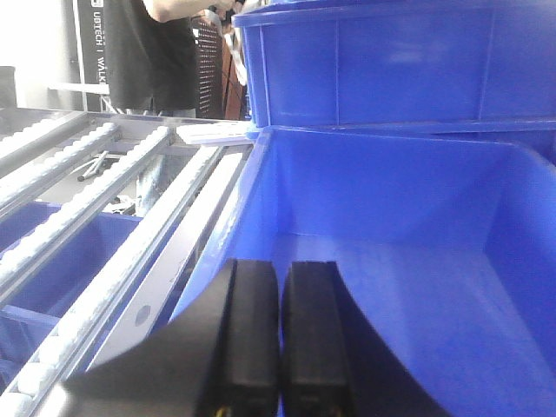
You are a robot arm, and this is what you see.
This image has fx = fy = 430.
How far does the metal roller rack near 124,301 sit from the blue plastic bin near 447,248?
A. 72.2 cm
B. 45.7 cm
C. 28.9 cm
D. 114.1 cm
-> B
